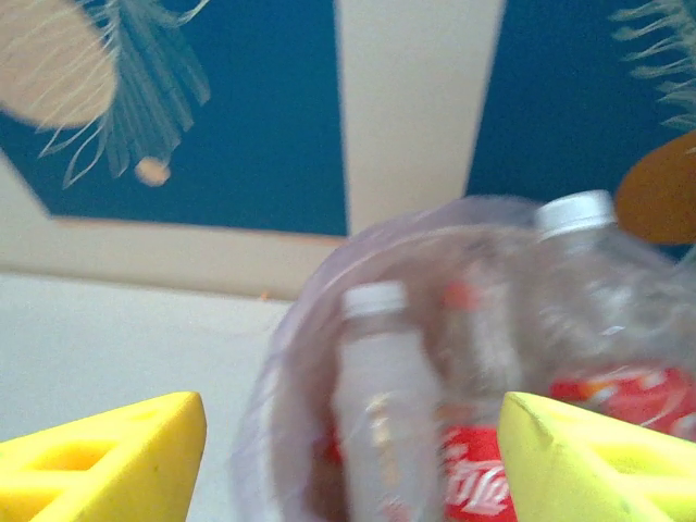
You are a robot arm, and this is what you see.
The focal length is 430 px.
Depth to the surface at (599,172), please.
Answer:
40.5 cm
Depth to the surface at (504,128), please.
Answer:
38.5 cm
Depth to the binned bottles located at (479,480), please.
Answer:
20.6 cm
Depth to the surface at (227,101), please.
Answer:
40.6 cm
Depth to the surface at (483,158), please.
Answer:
41.2 cm
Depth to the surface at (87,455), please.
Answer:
7.3 cm
